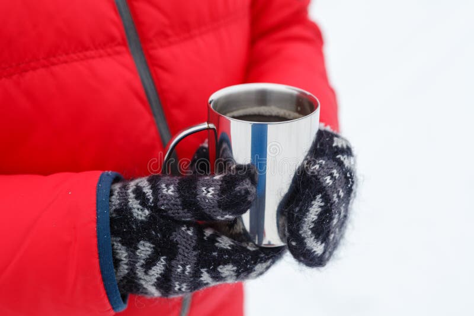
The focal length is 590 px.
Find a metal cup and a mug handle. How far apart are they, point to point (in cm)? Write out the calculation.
Metal cup: at (260, 144), depth ≈ 37.6 cm
Mug handle: at (181, 138), depth ≈ 40.4 cm
Gap in the image plane ≈ 5.4 cm
Depth gap = 40.4 - 37.6 = 2.8 cm
Straight-line distance = √(gap in the image plane² + depth gap²) = √(5.4² + 2.8²) = 6.1 cm
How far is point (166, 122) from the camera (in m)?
0.467
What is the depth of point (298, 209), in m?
0.401
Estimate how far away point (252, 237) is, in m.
0.414
